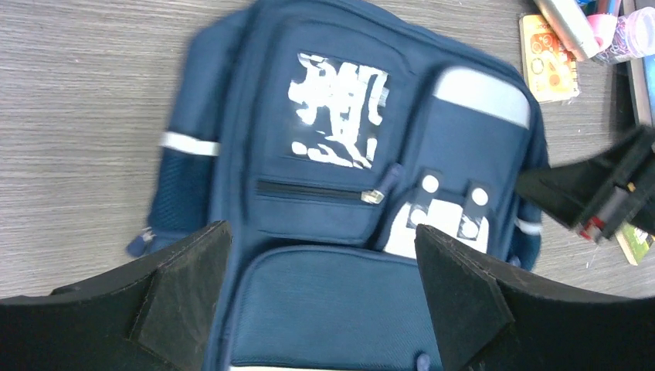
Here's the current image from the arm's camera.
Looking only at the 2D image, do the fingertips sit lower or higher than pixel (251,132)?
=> Lower.
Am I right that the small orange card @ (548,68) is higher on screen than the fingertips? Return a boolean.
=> True.
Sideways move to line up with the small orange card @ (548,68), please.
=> Right: 285 mm.
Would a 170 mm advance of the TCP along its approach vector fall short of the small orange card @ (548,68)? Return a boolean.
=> True
